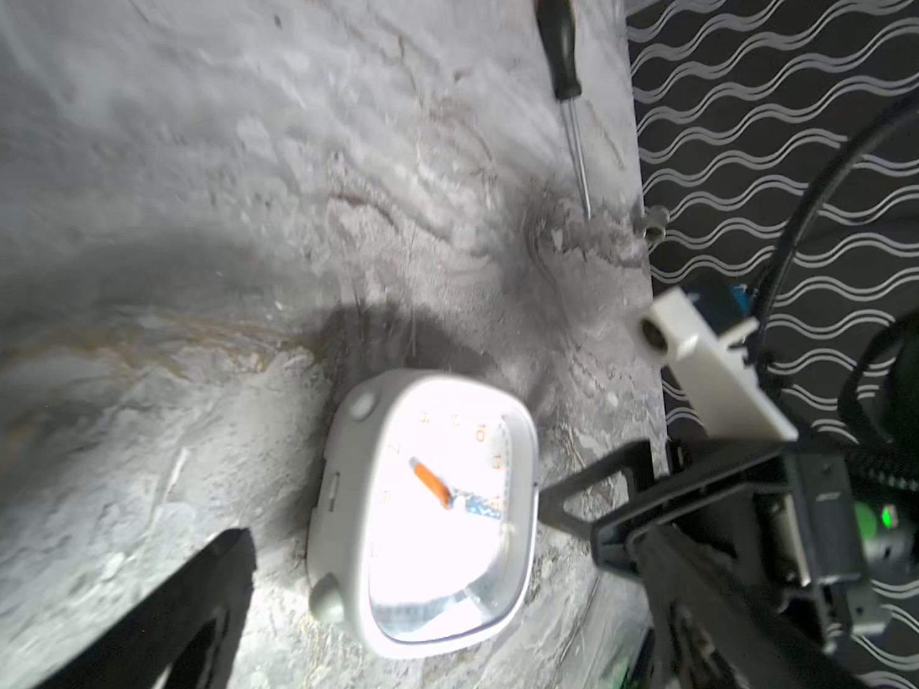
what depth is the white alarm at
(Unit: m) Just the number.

0.153

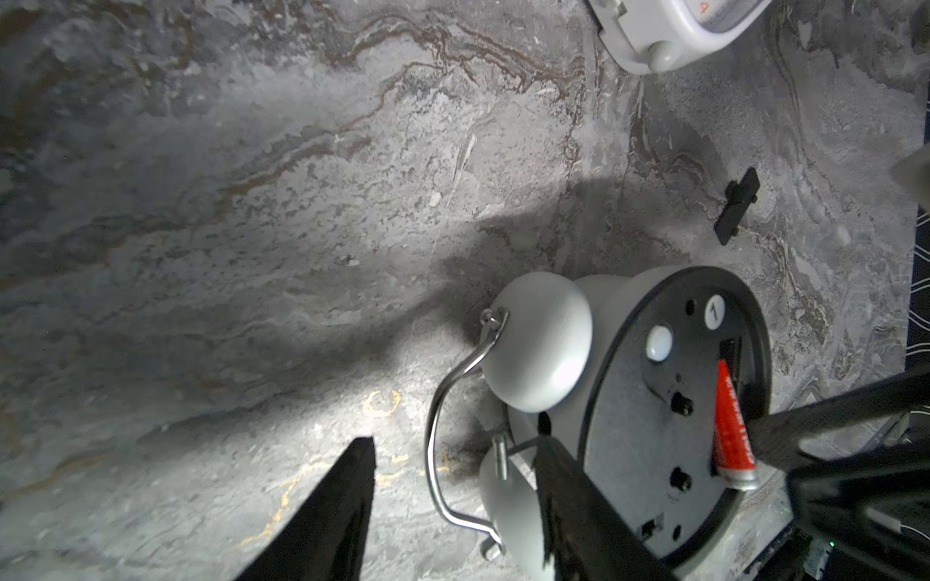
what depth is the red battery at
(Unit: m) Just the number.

0.134

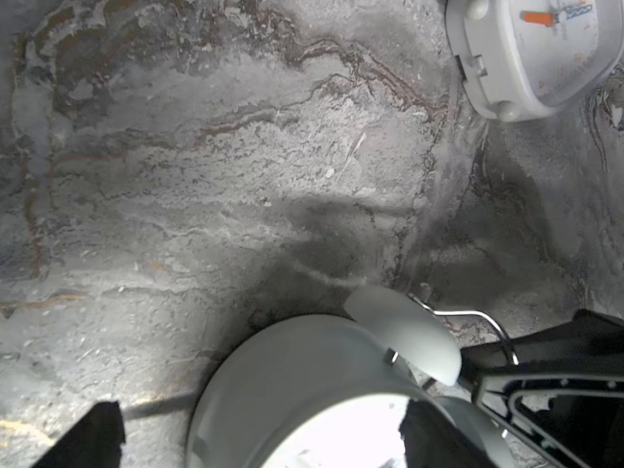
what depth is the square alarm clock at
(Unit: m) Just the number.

0.203

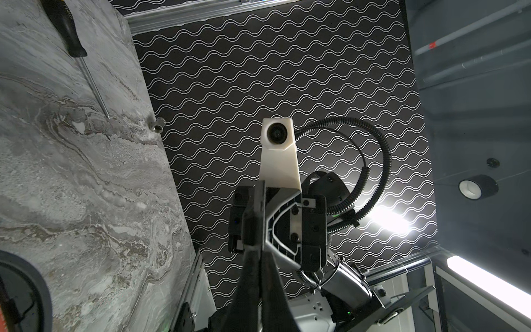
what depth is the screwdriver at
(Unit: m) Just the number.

0.276

